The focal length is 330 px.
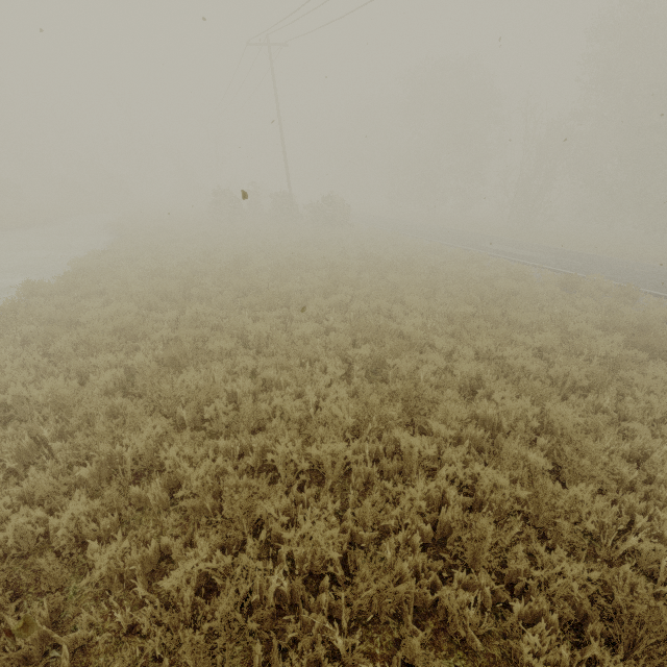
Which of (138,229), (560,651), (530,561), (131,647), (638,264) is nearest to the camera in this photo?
(560,651)

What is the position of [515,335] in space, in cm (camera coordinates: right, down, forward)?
(419, 4, 768)

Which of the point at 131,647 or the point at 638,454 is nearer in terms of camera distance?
the point at 131,647

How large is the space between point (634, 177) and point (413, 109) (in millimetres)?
22114

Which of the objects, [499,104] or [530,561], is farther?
[499,104]

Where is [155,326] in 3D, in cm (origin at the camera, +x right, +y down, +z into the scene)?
(-408, -16, 765)

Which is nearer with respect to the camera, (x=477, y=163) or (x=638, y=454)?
(x=638, y=454)

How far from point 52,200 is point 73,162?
8.54m

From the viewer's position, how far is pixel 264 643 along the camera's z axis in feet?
9.12

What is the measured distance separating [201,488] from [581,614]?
385cm

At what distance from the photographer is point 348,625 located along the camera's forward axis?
2.92m

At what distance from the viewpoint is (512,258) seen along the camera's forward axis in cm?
1783

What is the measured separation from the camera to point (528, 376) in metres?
6.57

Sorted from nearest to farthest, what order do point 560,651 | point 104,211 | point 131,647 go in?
point 560,651 < point 131,647 < point 104,211

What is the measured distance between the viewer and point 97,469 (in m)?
4.10

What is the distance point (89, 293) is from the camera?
9.56 metres

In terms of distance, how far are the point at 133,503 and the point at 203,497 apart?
2.54 ft

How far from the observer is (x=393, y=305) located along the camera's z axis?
32.4 ft

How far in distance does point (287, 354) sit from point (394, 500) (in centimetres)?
371

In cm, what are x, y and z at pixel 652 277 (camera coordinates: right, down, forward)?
(1390, -243, 1451)

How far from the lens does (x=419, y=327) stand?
8164 mm

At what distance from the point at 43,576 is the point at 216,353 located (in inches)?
160
